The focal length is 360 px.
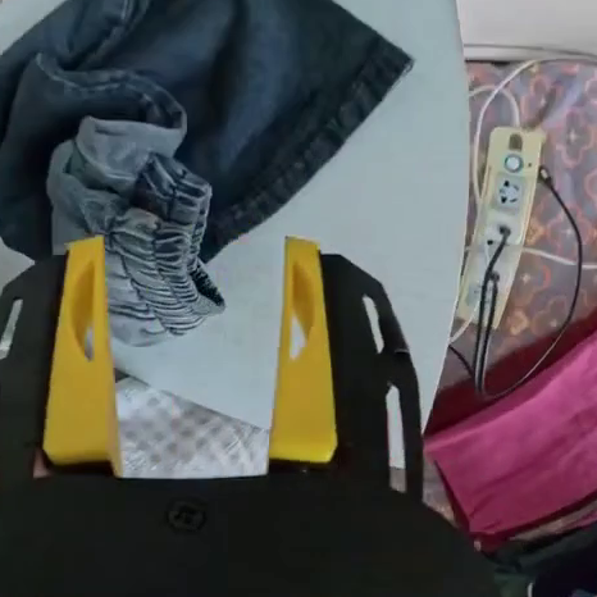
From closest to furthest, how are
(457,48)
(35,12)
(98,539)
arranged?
(98,539) → (457,48) → (35,12)

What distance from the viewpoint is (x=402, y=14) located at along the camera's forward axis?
0.849 feet

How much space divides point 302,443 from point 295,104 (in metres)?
0.296

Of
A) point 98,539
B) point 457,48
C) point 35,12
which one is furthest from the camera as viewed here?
point 35,12

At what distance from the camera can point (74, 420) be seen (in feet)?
0.197

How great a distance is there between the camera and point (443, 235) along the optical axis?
0.301m

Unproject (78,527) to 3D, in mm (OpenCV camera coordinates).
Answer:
(-29, 37, 42)

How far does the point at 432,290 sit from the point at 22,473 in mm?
314

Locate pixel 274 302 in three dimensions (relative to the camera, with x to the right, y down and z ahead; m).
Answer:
(-0.023, 0.004, 0.362)

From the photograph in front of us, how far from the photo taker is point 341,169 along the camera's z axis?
311 mm

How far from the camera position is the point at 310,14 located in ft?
0.866

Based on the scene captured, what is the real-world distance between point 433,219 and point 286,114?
0.157 m

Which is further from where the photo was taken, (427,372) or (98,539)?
(427,372)

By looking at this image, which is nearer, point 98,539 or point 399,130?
point 98,539

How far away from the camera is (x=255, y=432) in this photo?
1.422ft

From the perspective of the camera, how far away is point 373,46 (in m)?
0.264

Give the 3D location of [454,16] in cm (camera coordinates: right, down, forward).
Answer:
(15.7, -23.1, 24.8)

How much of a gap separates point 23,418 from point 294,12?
0.351 m

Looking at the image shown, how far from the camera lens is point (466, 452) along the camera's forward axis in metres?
0.574

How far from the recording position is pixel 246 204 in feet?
1.041

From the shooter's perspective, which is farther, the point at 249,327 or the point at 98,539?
the point at 249,327

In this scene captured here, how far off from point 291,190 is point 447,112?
15.3cm

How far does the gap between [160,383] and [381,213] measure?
32.9 cm
